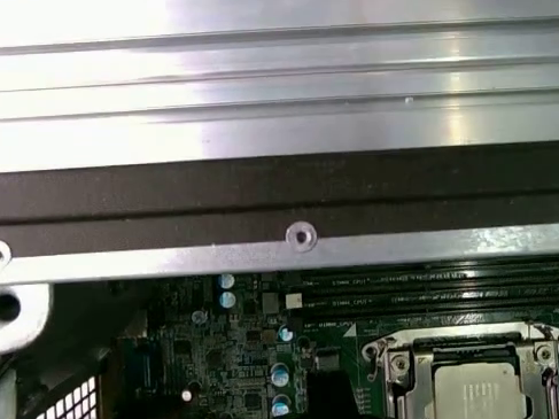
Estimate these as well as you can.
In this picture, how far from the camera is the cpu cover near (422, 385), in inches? The camera is 8.2 in from the cpu cover near (422, 385).
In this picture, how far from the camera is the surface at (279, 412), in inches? The camera is 8.3 in from the surface at (279, 412).
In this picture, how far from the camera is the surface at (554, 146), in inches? The camera is 2.8 in from the surface at (554, 146).
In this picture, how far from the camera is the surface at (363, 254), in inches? The camera is 2.9 in from the surface at (363, 254).
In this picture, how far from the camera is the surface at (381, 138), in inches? The camera is 10.2 in from the surface at (381, 138).
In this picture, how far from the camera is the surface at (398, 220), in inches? The camera is 2.9 in from the surface at (398, 220).
